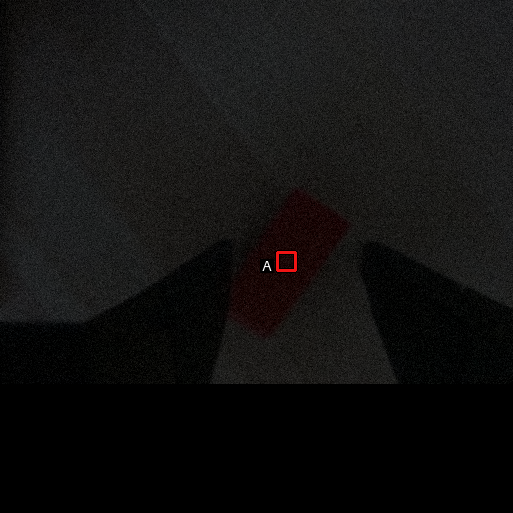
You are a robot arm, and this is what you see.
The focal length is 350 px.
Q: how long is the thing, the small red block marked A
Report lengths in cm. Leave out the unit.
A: 5
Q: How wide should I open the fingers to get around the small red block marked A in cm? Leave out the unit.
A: 2
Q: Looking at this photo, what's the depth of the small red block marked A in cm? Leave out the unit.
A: 10
